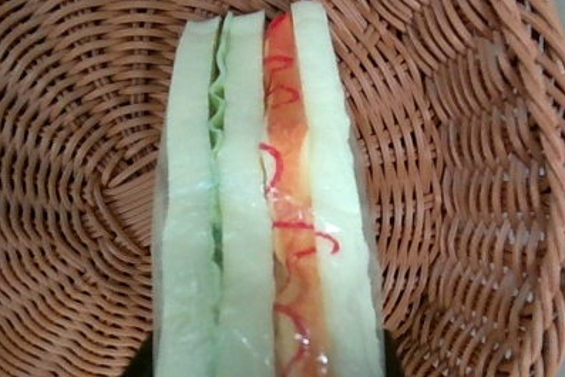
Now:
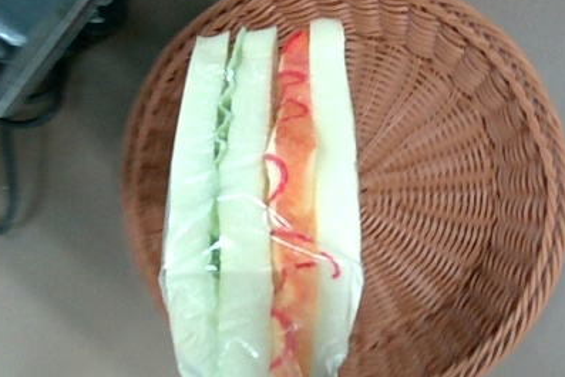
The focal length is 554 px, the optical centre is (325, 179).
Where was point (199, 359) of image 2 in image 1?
moved
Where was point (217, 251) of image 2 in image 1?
moved
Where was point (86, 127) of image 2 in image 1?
out of view
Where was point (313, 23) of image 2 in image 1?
moved
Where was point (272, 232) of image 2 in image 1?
moved
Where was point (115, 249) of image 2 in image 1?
out of view
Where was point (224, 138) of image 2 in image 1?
moved
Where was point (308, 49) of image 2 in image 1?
moved
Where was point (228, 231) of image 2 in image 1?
moved
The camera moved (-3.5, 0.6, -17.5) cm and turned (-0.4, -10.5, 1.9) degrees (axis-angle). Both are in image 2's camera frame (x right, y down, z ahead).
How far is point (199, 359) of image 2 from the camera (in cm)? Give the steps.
Same point in image 1: it moved, so can't triangulate
Depth ~ 12.3 cm
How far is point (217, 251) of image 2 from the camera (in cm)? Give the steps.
Same point in image 1: it moved, so can't triangulate
Depth ~ 13.4 cm
